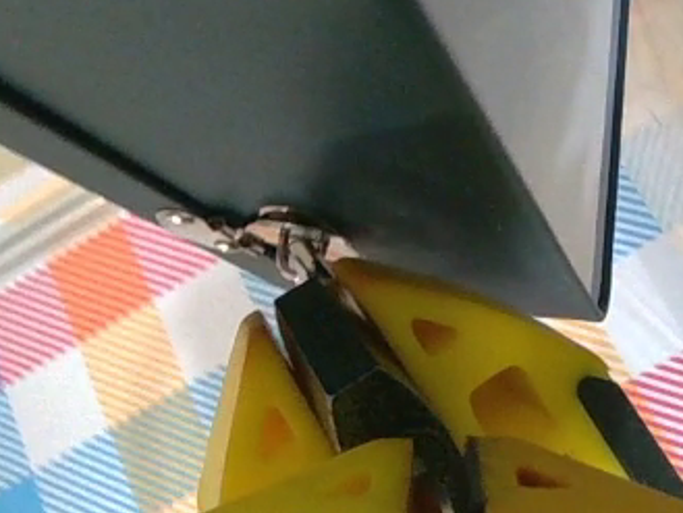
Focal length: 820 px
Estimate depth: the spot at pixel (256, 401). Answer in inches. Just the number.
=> 4.1
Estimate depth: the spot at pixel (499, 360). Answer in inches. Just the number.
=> 4.2
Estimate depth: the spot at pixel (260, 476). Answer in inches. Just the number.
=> 4.0
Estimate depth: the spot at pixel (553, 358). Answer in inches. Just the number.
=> 4.2
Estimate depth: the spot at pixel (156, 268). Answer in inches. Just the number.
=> 31.3
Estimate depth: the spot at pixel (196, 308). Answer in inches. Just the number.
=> 30.6
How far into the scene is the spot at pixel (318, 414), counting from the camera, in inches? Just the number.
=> 4.2
